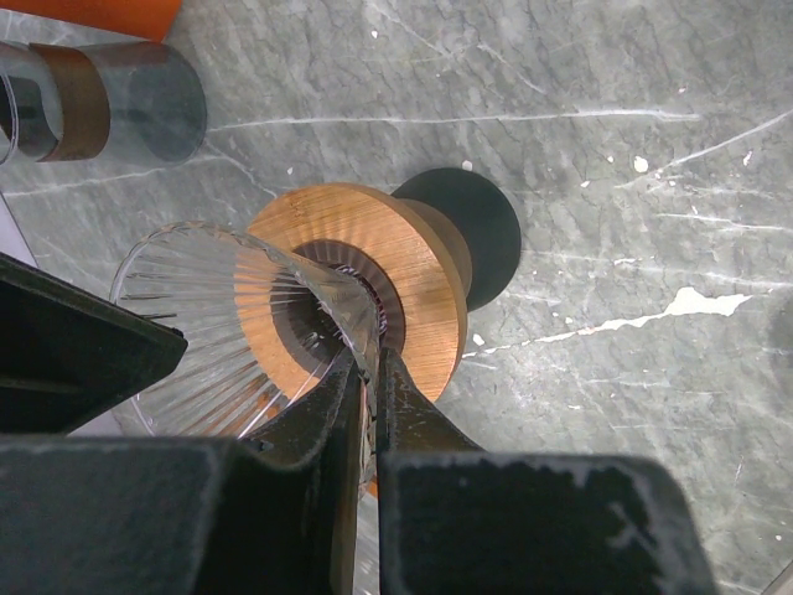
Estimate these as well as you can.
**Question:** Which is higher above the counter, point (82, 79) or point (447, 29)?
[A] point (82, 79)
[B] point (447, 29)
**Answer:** [A] point (82, 79)

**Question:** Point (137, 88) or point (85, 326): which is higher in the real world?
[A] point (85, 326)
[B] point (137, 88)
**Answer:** [A] point (85, 326)

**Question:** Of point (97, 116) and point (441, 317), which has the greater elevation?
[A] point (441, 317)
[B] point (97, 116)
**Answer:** [A] point (441, 317)

